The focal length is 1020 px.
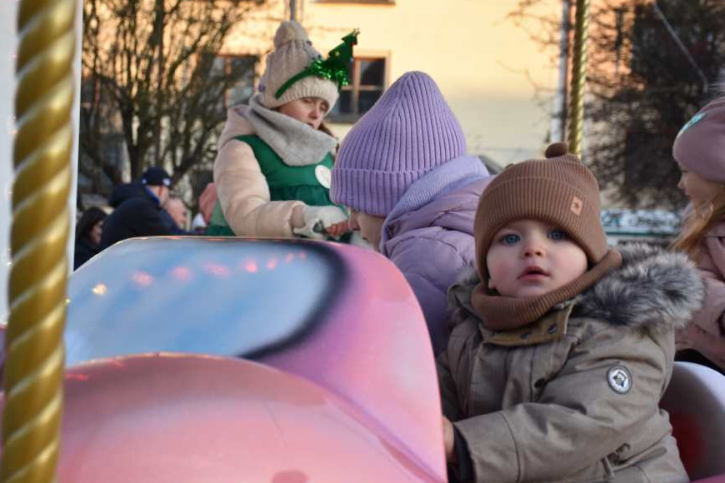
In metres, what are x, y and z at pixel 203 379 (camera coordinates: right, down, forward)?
(-0.18, 0.15, 1.14)

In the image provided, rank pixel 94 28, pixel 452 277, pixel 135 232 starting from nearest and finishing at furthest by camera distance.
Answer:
pixel 452 277, pixel 135 232, pixel 94 28

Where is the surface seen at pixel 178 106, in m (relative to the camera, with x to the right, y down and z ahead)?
(-2.06, -1.52, 11.43)

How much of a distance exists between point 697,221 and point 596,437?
1682 mm

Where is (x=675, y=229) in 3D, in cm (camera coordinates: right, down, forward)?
(380, -15, 1250)

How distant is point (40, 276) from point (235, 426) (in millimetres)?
347

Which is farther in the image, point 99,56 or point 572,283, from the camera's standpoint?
point 99,56

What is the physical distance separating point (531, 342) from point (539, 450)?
23 centimetres

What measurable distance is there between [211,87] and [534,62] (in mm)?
8480

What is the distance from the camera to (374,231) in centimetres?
248

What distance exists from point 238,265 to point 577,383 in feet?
1.90

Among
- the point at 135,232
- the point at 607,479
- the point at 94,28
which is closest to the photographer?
the point at 607,479

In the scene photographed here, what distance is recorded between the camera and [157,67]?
454 inches

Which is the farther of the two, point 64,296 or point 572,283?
point 572,283

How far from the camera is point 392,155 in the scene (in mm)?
2341

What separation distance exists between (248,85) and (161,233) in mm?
7846

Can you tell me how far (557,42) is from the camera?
15049 mm

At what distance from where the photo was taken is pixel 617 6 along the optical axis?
1332cm

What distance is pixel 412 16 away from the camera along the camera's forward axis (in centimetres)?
1865

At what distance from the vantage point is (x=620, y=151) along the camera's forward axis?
13.0 meters

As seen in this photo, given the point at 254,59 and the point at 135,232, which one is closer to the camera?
the point at 135,232

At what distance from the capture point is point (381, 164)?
7.71 ft

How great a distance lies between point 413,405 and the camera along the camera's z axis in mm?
1353
